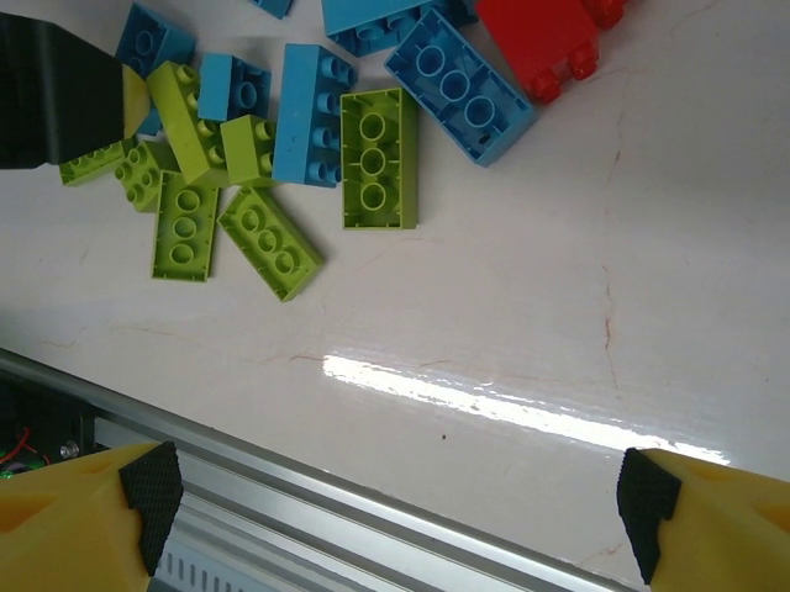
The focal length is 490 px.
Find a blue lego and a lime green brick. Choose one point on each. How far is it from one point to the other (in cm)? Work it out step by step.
Blue lego: at (484, 114), depth: about 20.8 cm
Lime green brick: at (174, 85), depth: about 25.5 cm
Gap across the image: about 15.8 cm
Depth gap = 25.5 - 20.8 = 4.7 cm
Straight-line distance = sqrt(gap across the image^2 + depth gap^2) = sqrt(15.8^2 + 4.7^2) = 16.5 cm
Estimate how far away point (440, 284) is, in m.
0.243
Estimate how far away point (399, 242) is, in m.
0.249
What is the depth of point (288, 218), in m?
0.273
